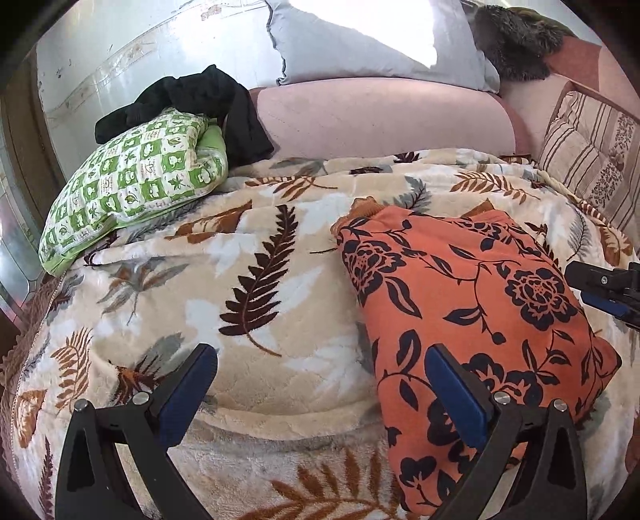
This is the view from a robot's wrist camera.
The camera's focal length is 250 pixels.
So how far away from us is pixel (425, 410) in this picture? No need to be exact. about 11cm
What is the depth value of pixel (426, 193)? No need to be exact. about 35cm
Is pixel (476, 210) nearer than 22cm to the camera or not? (Y/N) N
Pixel (231, 107) or pixel (393, 405), farther from camera? pixel (231, 107)
How far is pixel (183, 384) from me, looking through this camera? No need to be exact. about 7cm
Find the real distance, not the image one, between pixel (183, 384) and pixel (231, 107). No need to be exact. about 55cm
